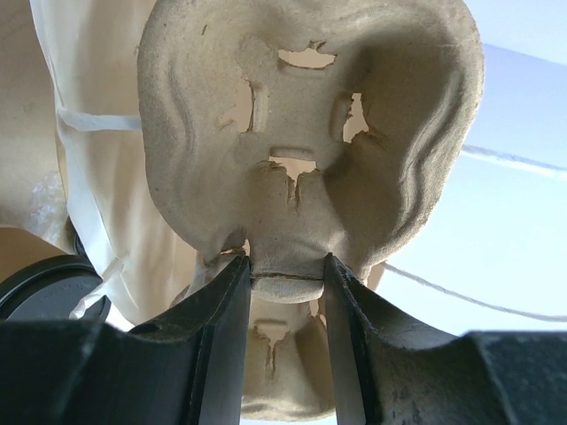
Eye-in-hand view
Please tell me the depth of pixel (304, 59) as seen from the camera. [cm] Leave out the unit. 13.5
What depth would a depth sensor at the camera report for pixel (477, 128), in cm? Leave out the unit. 67.7
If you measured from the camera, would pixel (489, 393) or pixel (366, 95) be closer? pixel (489, 393)
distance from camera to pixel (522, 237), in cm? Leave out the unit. 62.7
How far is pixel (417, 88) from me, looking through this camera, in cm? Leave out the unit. 11.8
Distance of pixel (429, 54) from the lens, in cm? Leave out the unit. 11.1
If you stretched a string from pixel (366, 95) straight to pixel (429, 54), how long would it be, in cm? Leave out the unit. 3.3
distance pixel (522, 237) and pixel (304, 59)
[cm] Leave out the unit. 65.1
